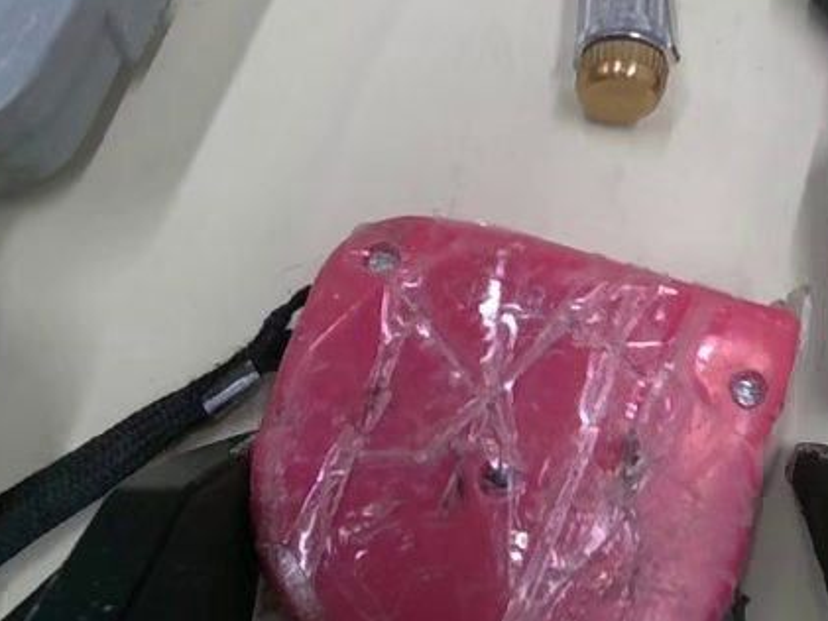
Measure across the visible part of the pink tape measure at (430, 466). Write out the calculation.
Real size: about 5.6 cm
Endpoints: (259, 424), (748, 545)
Apparent size = sqrt((748 - 259)^2 + (545 - 424)^2) = 504 px
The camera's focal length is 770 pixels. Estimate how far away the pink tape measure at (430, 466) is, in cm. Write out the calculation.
Distance from the camera = focal length * real size / apparent size = 770 * 5.6 / 504 = 8.6 cm
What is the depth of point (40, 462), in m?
0.098
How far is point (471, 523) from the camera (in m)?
0.081
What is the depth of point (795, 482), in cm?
10.1
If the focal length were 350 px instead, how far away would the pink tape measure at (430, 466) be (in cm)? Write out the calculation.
Distance from the camera = focal length * real size / apparent size = 350 * 5.6 / 504 = 3.9 cm
